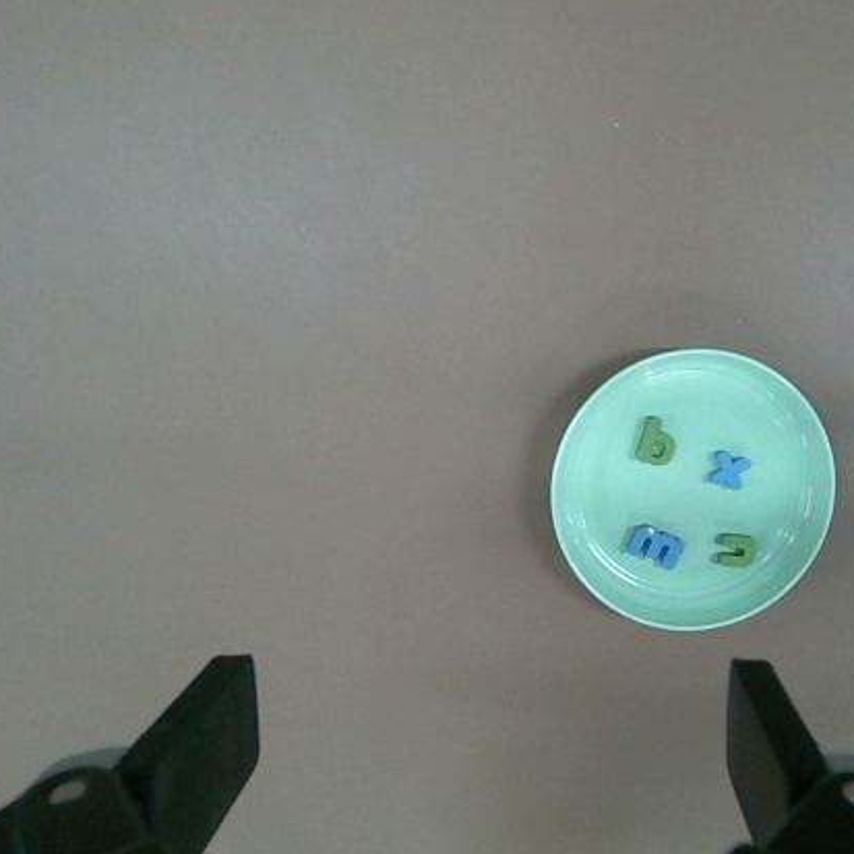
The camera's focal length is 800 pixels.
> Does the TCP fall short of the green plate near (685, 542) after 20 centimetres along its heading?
Yes.
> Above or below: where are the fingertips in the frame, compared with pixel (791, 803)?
Above.
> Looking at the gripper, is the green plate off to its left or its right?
Right.
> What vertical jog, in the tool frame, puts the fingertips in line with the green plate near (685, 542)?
Down 7.6 centimetres.
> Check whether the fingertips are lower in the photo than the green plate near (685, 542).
Yes.
